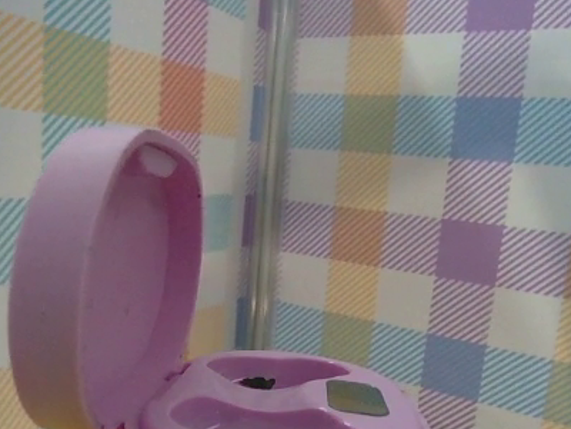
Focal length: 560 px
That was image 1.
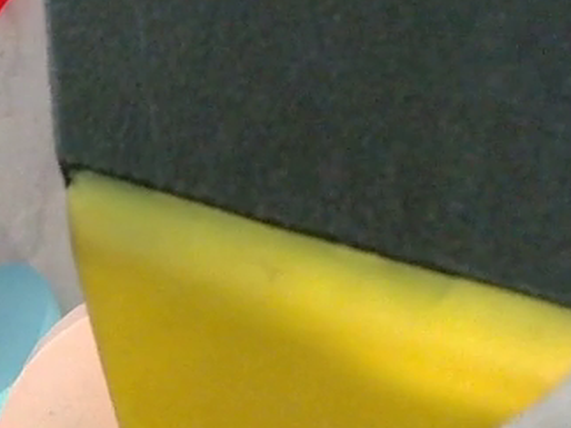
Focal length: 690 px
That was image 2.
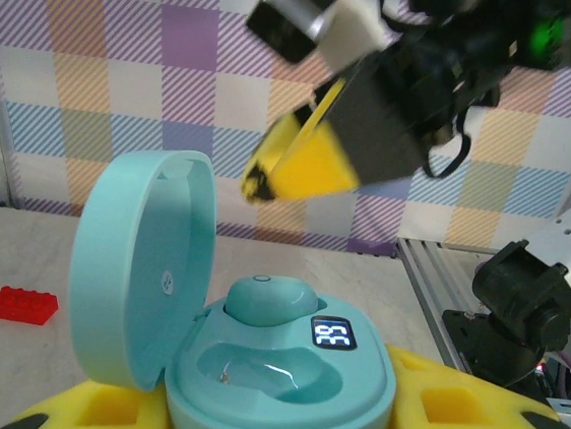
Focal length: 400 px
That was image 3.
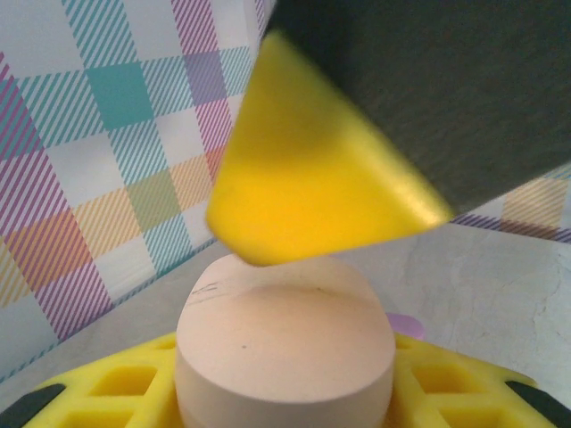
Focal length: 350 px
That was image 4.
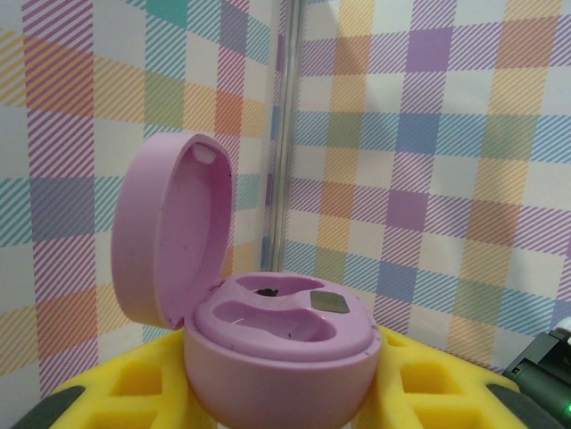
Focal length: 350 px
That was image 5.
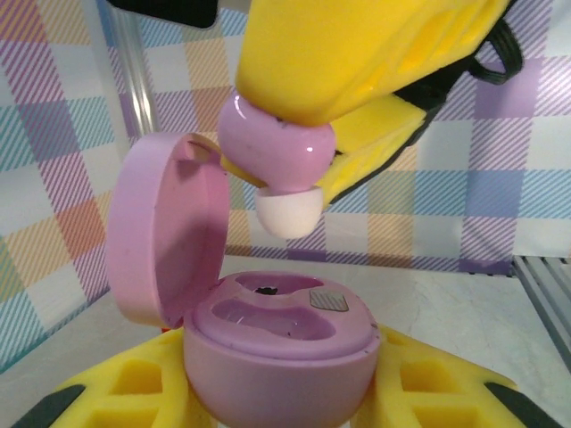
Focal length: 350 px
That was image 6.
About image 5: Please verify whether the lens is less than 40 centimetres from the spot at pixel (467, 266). Nope.
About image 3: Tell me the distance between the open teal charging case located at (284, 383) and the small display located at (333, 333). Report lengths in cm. 1.5 centimetres.
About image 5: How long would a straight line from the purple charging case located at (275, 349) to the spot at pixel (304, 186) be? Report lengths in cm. 90.0 centimetres.
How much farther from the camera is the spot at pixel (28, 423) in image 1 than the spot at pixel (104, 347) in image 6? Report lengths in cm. 9.3 centimetres.
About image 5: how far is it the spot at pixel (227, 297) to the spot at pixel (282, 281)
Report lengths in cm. 2.4 centimetres.
